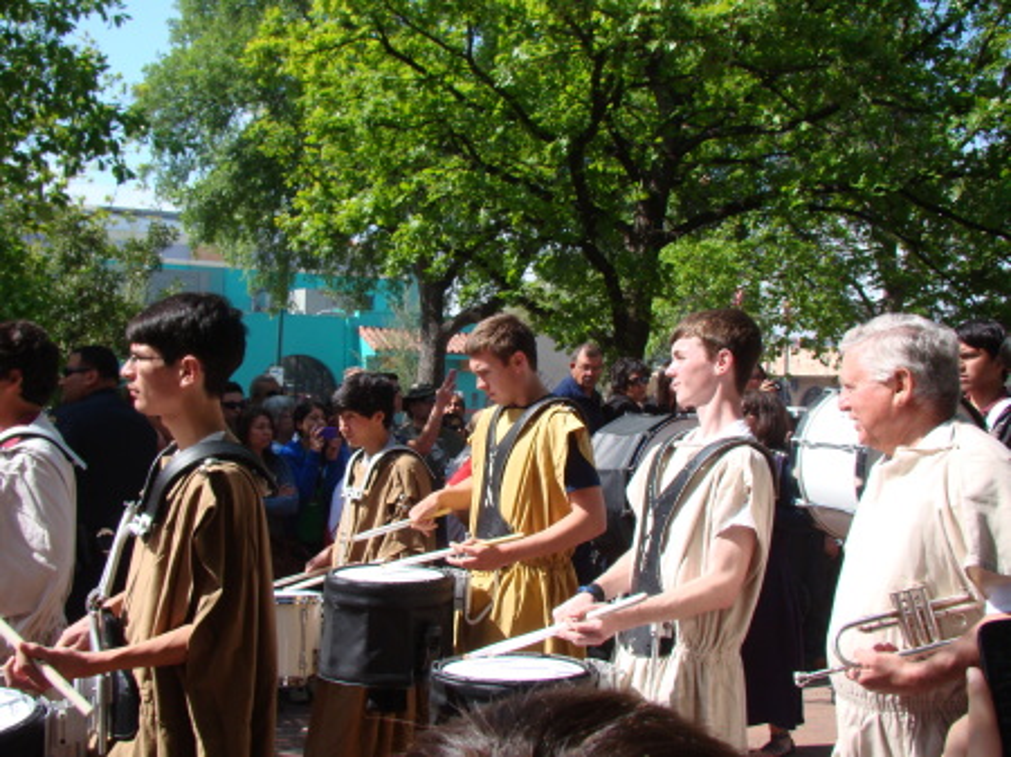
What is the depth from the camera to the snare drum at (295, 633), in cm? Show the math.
Opposite edges: (298, 591), (301, 686)
Real size across the line of sight ~ 33.3 cm
Size in pixels = sqrt((301 - 298)**2 + (686 - 591)**2) = 95 px
Focal length ~ 1110 px
Distance = focal length * real size / size in pixels = 1110 * 33.3 / 95 = 389.1 cm
